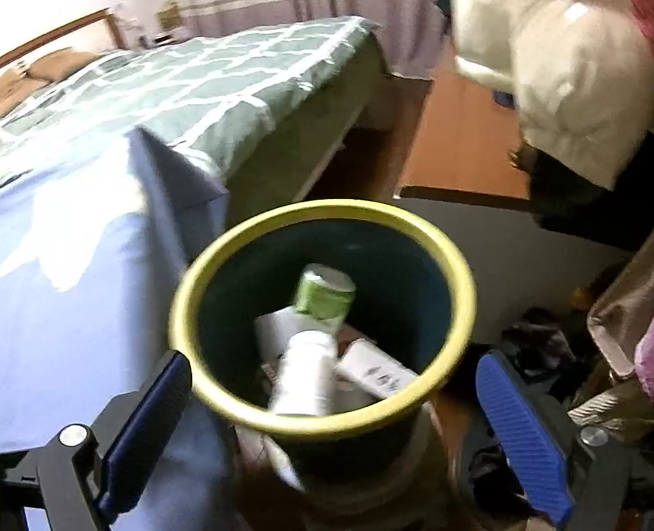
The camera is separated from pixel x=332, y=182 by 181 cm.
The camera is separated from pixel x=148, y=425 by 8 cm.
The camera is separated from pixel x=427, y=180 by 61 cm.
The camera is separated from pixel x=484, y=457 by 59 cm.
